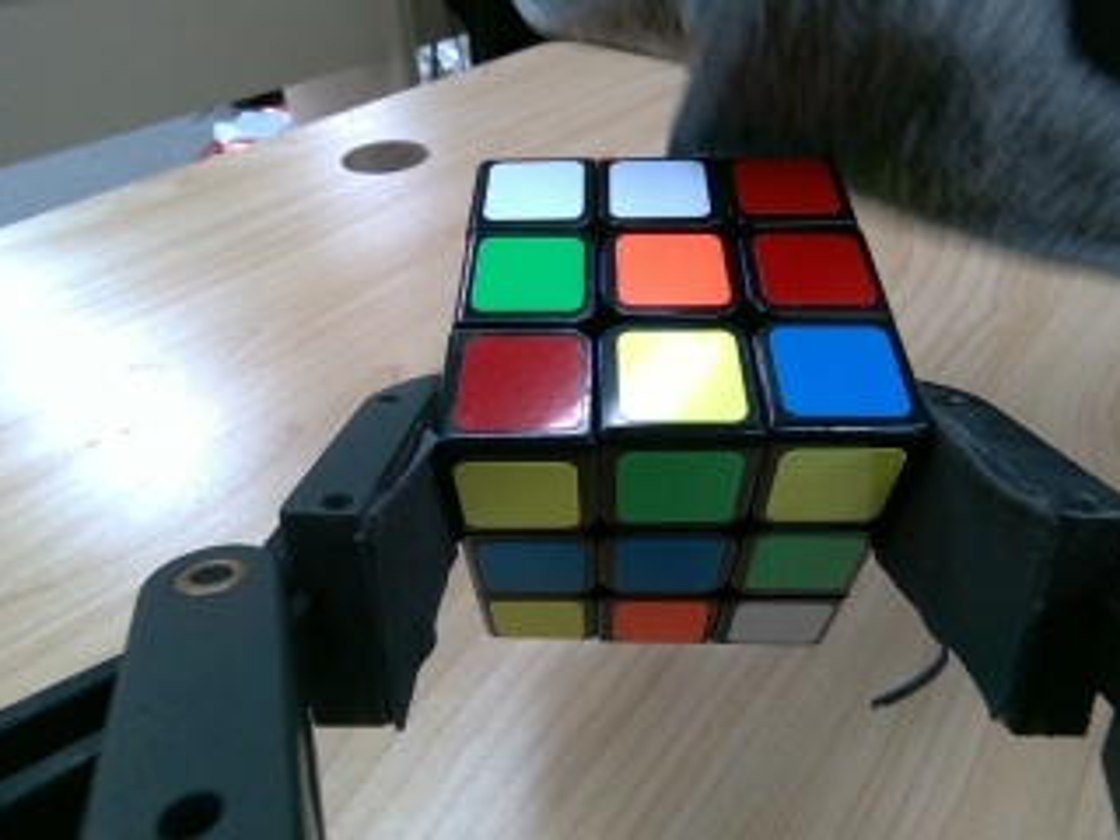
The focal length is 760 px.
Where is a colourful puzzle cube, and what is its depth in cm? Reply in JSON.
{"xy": [687, 428], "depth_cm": 8.5}
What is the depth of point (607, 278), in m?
0.098
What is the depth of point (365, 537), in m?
0.070
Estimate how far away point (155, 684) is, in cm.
5.6
